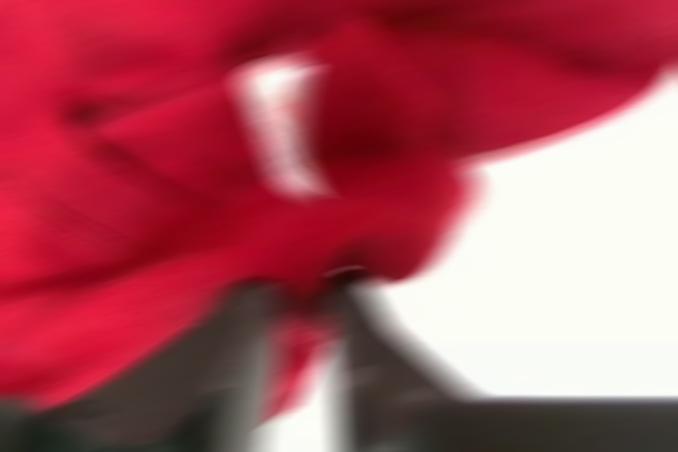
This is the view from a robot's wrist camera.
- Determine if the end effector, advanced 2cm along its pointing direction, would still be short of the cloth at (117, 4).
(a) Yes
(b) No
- (a) Yes
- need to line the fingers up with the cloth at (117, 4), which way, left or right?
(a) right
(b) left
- (b) left
